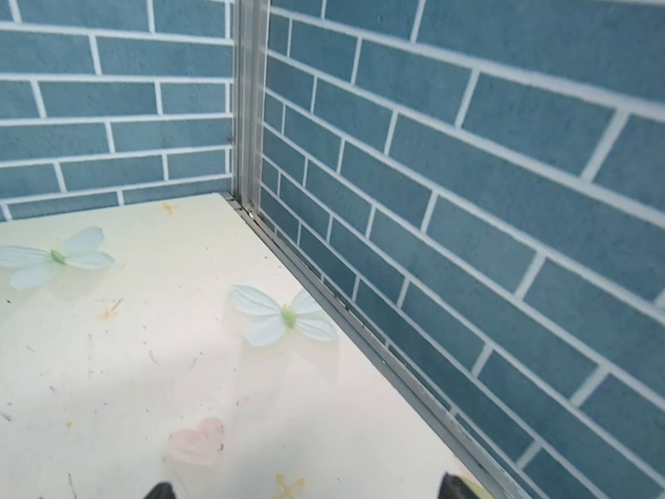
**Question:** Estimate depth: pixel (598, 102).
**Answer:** 8.6 in

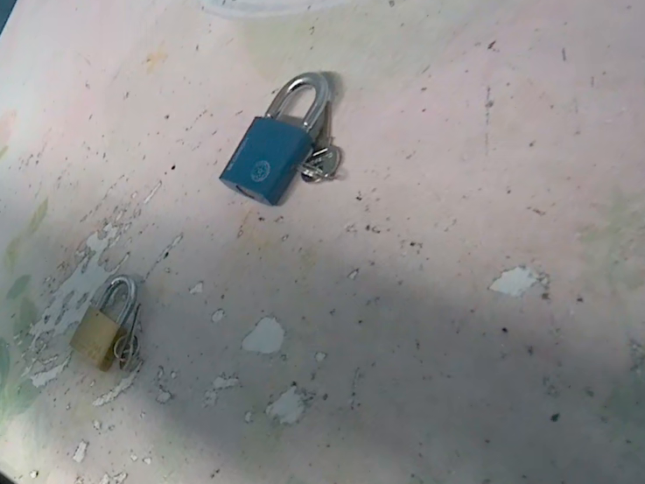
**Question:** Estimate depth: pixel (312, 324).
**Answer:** 10.6 in

